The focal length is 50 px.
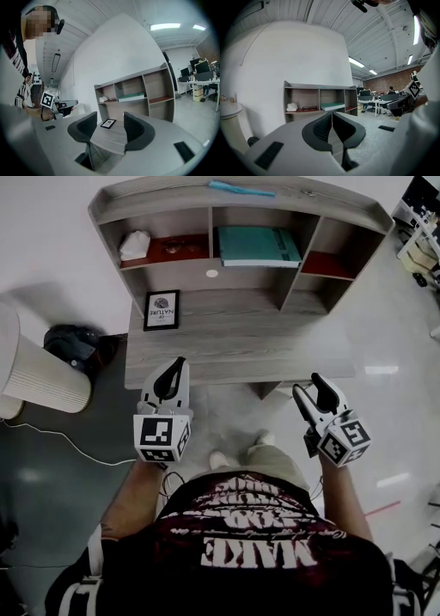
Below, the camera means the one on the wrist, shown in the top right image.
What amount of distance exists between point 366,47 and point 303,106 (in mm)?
2649

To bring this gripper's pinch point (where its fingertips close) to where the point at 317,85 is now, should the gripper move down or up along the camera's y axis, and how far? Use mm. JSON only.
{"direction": "up", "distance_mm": 77}

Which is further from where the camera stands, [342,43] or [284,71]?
[342,43]

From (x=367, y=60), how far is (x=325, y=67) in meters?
2.92

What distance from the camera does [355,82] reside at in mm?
4698

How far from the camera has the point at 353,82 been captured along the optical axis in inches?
179.01

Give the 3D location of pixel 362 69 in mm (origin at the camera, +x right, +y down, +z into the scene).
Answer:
(2284, -1313, 3296)

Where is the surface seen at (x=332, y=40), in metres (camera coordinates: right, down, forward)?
(0.044, -0.980, 0.860)

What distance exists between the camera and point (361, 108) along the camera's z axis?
281.7 cm

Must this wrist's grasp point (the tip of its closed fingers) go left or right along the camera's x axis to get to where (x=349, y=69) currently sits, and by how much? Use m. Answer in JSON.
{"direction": "right", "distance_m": 0.336}

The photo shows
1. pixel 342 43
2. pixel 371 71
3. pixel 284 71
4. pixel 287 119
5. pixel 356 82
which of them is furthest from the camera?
pixel 356 82

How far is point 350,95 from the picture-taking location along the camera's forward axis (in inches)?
32.41

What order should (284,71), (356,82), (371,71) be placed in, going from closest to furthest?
(284,71)
(371,71)
(356,82)

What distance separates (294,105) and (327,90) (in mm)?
412

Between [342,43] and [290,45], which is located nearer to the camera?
[290,45]

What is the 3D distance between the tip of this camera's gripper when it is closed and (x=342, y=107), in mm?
563

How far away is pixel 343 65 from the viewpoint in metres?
0.86

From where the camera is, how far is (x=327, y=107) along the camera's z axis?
447 millimetres

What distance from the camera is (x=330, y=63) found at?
2.424 feet

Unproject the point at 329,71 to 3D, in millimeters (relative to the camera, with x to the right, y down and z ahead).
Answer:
(-14, -234, 716)

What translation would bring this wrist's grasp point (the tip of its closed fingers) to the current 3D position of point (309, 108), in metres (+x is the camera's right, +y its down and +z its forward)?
(-0.223, 0.160, 0.384)

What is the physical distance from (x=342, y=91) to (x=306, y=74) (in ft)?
1.56

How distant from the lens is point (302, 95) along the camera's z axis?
1.676 ft

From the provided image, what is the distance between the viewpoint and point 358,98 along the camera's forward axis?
274.5cm

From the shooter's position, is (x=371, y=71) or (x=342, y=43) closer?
(x=342, y=43)

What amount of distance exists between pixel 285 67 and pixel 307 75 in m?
0.28

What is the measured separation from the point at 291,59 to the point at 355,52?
2.35m
